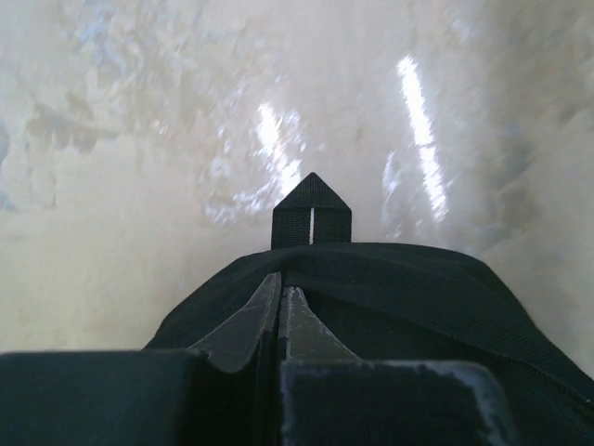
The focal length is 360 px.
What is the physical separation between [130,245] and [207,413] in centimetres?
25.1

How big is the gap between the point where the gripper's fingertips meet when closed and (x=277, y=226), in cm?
10.7

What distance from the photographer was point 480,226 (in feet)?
0.780

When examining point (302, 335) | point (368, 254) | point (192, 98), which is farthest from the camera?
point (192, 98)

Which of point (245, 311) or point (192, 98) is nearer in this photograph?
point (245, 311)

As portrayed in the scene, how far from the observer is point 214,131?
256 millimetres

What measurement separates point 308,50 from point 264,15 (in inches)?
1.59

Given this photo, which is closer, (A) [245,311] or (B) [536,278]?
(A) [245,311]

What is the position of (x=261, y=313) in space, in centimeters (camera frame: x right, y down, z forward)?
(-1.2, 2.4, 10.0)

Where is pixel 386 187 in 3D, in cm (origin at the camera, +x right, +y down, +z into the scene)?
(5.6, -2.6, 24.4)

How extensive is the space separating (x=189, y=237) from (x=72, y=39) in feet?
0.565

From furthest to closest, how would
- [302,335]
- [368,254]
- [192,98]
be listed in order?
[192,98] → [368,254] → [302,335]

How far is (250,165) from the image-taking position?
0.253m

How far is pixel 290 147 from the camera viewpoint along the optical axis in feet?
0.821

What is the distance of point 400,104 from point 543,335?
0.555 ft

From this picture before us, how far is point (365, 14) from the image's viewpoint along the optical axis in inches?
9.55

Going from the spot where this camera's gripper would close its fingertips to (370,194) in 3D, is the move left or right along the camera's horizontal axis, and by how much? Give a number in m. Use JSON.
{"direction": "right", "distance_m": 0.054}

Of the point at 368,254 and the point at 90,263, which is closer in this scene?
the point at 368,254

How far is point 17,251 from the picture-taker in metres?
0.275

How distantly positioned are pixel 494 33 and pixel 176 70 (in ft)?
0.713

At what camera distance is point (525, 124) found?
0.765 feet

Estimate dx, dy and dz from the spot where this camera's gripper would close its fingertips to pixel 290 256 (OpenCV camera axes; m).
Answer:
(0.000, -0.006, 0.067)

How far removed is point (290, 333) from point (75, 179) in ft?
0.833

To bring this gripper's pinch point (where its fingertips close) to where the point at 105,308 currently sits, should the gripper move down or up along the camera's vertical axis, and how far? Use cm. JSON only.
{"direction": "down", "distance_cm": 3.7}

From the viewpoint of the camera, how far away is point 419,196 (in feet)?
0.792

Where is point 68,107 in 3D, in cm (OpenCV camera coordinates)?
(-17.6, -8.9, 26.7)

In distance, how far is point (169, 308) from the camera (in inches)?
10.34
